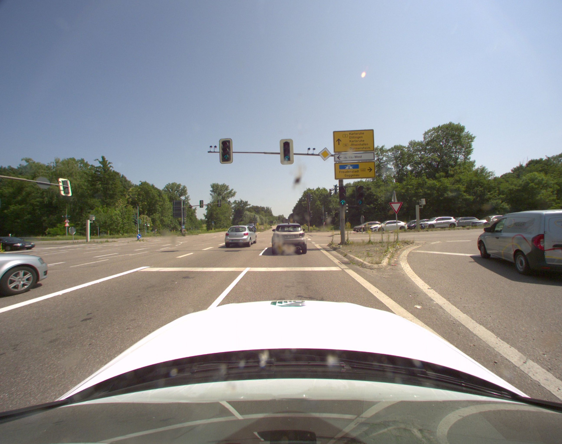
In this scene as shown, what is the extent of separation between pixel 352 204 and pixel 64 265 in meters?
50.3

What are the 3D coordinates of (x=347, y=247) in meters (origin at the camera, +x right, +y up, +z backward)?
(3.41, -1.43, -11.43)

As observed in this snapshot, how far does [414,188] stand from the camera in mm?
46747

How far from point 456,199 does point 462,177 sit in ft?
16.8

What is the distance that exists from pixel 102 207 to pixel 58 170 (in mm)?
14913

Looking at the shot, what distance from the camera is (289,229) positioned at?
1241cm

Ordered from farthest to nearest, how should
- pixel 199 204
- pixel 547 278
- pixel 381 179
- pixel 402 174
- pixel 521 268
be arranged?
pixel 402 174
pixel 381 179
pixel 199 204
pixel 521 268
pixel 547 278

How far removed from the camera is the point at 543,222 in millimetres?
5293

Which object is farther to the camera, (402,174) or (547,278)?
(402,174)

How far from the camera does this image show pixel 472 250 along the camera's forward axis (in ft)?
33.3

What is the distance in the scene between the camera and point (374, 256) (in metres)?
8.03

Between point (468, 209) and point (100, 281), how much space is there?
174 feet

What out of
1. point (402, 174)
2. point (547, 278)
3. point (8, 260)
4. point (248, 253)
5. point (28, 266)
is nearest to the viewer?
point (8, 260)

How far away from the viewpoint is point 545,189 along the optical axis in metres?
40.0

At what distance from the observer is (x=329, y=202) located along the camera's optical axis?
59494 millimetres

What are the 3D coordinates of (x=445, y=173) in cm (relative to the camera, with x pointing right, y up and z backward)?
(3402, 981, -4468)

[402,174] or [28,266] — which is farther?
[402,174]

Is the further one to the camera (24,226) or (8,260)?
(24,226)

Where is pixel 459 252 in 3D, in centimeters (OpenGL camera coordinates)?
(785, -143, -948)

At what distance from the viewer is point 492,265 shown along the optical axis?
22.7 ft

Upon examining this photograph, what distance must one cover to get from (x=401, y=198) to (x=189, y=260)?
45.8 metres

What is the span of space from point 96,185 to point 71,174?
6755mm

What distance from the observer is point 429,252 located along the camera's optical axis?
32.2 ft
